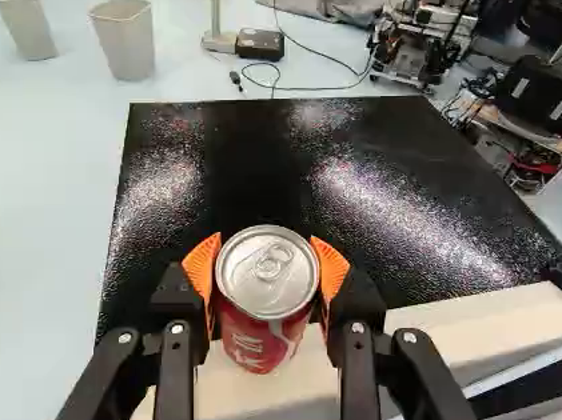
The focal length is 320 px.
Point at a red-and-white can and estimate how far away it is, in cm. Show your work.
Pixel: (267, 270)
Edges: (219, 300), (311, 300)
Span in the image = 311 - 219 = 92 px
Real span ≈ 4.7 cm
Depth = focal length · real span / span in the image = 320 · 4.7 / 92 = 16.3 cm
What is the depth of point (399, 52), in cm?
214.3
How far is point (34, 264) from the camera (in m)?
1.115
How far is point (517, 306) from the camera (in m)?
0.288
